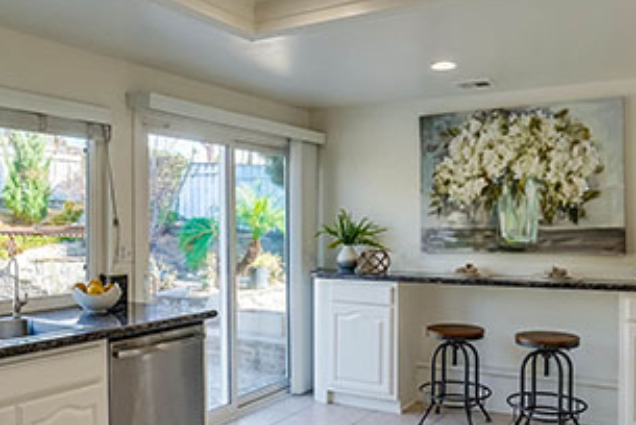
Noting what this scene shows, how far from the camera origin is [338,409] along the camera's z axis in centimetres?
468

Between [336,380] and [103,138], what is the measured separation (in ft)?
8.04

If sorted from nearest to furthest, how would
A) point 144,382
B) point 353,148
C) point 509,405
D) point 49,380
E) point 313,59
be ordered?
point 49,380 < point 144,382 < point 313,59 < point 509,405 < point 353,148

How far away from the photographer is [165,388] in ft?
10.0

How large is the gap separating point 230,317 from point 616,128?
2.88 m

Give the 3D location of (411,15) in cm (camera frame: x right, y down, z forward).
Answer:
(41, -87, 294)

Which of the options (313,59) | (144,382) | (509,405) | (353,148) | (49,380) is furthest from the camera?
(353,148)

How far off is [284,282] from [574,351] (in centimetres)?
215

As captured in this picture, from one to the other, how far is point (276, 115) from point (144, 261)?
1753mm

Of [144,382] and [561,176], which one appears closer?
[144,382]

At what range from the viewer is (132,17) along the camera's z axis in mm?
2916

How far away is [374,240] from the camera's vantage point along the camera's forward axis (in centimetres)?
516

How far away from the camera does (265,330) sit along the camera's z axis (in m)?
4.88

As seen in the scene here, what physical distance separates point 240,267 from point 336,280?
0.71 m

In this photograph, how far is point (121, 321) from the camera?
2.95 meters

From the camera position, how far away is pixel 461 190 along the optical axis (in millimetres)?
4814

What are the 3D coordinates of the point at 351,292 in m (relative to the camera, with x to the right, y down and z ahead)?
(0.24, 0.59, 4.73)

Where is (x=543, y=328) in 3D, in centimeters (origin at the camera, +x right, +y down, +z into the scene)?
(156, 81, 456)

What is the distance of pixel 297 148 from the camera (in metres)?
5.11

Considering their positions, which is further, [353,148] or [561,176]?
[353,148]

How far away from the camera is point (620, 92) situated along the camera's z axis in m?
4.35

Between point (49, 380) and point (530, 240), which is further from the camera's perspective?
point (530, 240)

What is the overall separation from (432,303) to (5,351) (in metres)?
3.33
